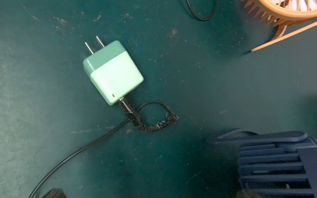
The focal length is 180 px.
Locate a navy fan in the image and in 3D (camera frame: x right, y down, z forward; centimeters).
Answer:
(287, 177), at (10.5, 6.0, 15.4)

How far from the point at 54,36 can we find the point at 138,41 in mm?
90

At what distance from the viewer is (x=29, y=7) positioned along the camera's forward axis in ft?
0.554

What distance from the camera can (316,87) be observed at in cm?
33.5

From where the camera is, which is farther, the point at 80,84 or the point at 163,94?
the point at 163,94

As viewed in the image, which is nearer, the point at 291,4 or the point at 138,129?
the point at 138,129

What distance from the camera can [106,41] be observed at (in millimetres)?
197

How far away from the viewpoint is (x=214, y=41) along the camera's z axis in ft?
0.847

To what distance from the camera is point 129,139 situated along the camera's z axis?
0.638 feet

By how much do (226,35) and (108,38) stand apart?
0.567 feet

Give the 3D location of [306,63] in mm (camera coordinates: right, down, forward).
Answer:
(256, -57, 331)

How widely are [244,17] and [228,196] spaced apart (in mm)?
243

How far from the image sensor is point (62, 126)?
0.555 ft

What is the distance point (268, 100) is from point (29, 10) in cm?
32.7

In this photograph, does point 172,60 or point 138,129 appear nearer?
point 138,129

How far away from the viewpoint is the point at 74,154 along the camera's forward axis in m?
0.167

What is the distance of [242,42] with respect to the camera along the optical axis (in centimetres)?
27.9

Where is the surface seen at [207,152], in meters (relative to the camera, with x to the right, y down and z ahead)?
(0.062, 0.063, 0.232)
